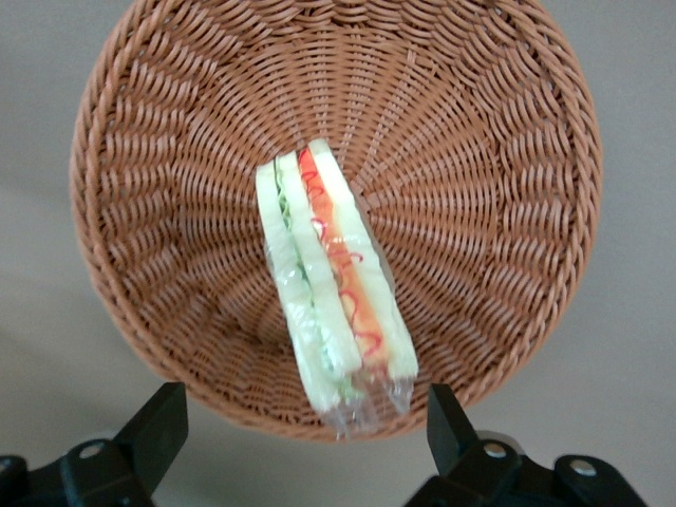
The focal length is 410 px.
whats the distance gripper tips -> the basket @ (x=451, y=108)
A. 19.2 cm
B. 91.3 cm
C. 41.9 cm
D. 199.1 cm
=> A. 19.2 cm
